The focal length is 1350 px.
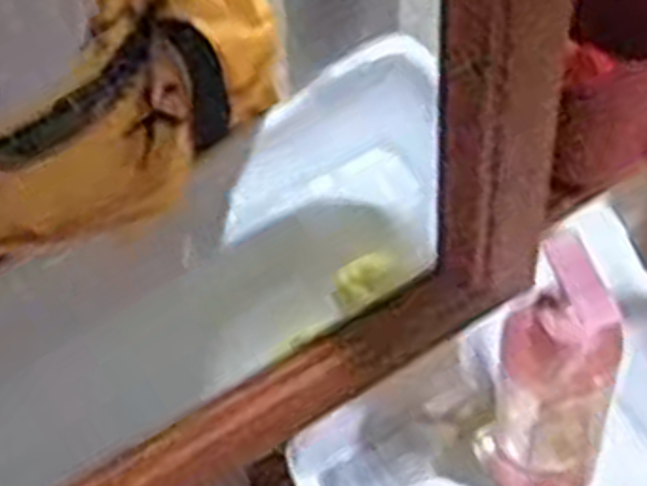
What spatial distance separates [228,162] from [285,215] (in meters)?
0.061

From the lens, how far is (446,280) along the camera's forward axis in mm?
573

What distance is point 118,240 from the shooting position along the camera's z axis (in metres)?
1.008

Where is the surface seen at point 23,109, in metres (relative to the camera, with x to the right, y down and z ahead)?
(-0.189, -0.084, 0.850)

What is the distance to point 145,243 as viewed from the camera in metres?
1.017

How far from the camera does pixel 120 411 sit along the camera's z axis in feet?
3.375

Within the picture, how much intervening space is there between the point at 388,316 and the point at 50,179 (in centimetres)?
43.3

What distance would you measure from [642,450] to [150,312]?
381 millimetres

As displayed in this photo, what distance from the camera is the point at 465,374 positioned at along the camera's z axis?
916 mm

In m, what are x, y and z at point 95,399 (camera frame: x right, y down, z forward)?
(-0.174, 0.120, 1.023)

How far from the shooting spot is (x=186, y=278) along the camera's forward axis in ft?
3.382

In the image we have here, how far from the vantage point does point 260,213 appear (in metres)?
1.023

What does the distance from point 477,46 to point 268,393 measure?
0.596 feet

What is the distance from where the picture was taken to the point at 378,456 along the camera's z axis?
2.890 feet

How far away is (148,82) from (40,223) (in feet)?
0.474

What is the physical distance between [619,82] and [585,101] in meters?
0.016

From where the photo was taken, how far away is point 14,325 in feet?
3.260

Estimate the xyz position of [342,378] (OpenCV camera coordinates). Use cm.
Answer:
(0.8, 5.9, 58.2)
